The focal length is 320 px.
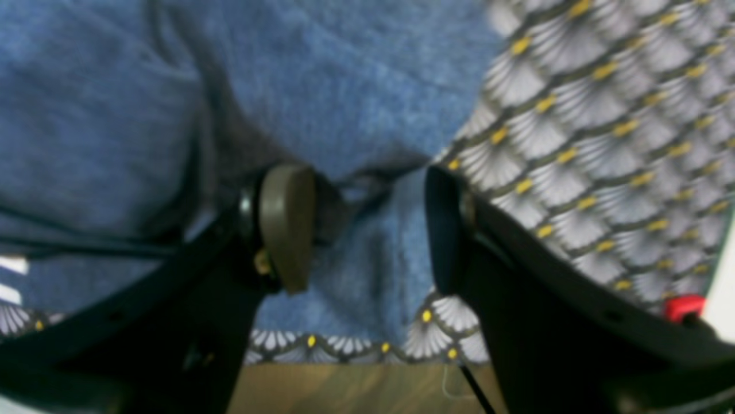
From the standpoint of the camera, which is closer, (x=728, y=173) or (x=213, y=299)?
(x=213, y=299)

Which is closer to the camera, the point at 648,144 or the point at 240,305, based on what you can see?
the point at 240,305

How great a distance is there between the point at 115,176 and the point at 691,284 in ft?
1.006

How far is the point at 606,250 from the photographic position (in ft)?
0.571

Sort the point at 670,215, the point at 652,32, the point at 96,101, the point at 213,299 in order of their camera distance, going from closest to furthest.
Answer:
the point at 213,299
the point at 96,101
the point at 652,32
the point at 670,215

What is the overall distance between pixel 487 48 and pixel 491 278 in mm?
103

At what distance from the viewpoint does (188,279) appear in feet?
0.212

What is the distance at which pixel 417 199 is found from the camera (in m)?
0.145

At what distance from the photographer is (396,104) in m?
0.126

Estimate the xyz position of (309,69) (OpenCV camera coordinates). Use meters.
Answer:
(-0.022, -0.052, 0.120)

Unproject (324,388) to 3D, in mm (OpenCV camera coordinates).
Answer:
(-24, 98, 169)

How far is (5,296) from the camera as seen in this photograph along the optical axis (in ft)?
0.401

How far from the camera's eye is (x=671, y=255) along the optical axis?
0.183 m

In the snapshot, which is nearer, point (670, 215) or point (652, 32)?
point (652, 32)

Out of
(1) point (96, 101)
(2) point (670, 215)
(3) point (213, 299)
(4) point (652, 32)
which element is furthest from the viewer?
(2) point (670, 215)

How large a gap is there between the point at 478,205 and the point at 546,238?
0.103m

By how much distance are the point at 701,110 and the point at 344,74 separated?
18.7 cm

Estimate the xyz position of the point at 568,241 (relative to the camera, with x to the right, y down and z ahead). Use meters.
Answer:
(0.108, 0.018, 0.169)

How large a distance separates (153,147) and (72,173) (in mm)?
30

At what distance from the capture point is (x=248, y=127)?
0.366 feet

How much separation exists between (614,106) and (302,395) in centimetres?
21.5

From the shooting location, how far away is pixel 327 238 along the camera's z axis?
14.0 centimetres

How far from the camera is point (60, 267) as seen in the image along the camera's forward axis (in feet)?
0.405
